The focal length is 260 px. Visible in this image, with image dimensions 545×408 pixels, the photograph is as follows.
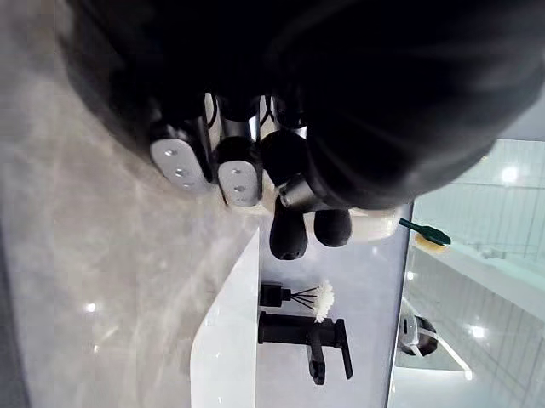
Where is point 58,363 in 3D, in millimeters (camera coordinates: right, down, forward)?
(-67, 45, 76)

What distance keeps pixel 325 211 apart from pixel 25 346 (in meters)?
0.107

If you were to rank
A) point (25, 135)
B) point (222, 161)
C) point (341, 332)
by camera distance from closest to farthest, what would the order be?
point (25, 135) < point (222, 161) < point (341, 332)

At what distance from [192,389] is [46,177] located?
0.236 meters

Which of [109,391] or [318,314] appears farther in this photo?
[318,314]

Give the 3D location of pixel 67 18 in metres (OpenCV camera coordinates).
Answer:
(-0.052, -0.048, 0.061)

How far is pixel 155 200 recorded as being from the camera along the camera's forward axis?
11.2 centimetres

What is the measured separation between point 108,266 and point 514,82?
12.0 centimetres

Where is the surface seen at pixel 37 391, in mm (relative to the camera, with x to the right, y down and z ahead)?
(-69, 50, 70)

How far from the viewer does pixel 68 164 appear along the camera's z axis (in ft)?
0.230

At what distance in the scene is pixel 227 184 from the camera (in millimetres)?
97

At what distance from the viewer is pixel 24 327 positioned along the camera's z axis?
0.065 meters

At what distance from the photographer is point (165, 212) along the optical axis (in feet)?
0.396

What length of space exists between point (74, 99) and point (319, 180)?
7.1cm

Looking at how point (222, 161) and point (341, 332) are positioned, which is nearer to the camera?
point (222, 161)

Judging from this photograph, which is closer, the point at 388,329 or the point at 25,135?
the point at 25,135

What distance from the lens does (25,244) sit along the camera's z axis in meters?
0.063

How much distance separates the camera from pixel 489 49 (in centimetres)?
4.4

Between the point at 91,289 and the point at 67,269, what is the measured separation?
0.041 feet

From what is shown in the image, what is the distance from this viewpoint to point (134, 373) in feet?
0.376

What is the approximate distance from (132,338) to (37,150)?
8.5 centimetres

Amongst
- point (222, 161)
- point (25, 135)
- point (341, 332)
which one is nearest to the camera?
point (25, 135)

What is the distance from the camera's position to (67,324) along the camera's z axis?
0.252ft
